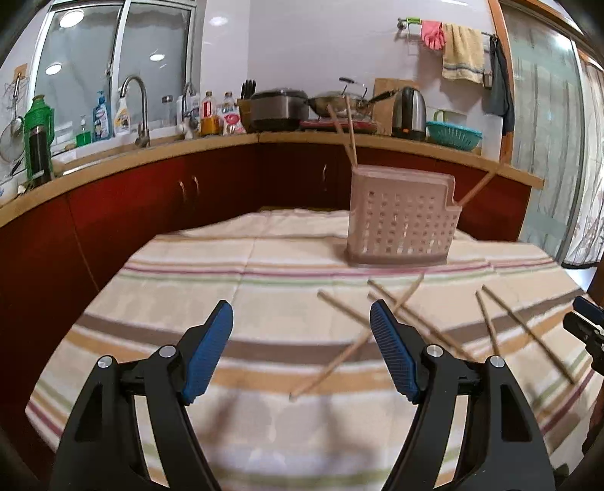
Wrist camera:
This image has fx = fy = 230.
closest between pixel (357, 192) and pixel (200, 409) = pixel (200, 409)
measured depth of pixel (136, 94) = 822 millimeters
pixel (215, 354) vs pixel (343, 56) nearer = pixel (215, 354)
less depth (pixel (494, 326) vs pixel (235, 120)) = pixel (494, 326)
spatial distance pixel (200, 409) to pixel (494, 326) = 356 millimeters
